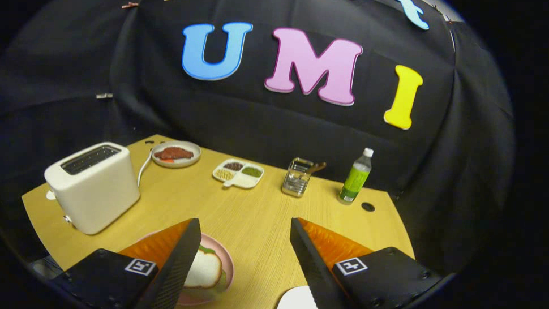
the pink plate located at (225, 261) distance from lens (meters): 0.28
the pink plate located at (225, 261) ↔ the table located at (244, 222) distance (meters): 0.15
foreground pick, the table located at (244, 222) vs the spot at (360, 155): table located at (244, 222)
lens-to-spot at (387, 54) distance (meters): 0.54
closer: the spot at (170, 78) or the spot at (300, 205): spot at (300, 205)
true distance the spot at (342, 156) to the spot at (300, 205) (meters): 0.33
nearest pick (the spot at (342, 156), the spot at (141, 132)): spot at (342, 156)
